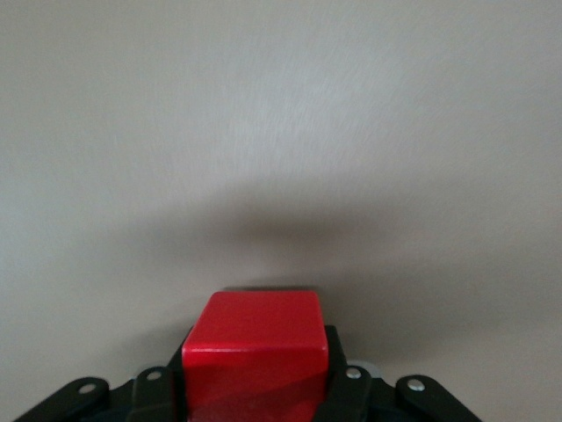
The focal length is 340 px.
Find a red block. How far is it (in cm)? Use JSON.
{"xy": [255, 351], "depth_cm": 11.3}
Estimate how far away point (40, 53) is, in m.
0.16
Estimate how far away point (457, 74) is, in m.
0.16
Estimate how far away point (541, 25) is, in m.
0.15
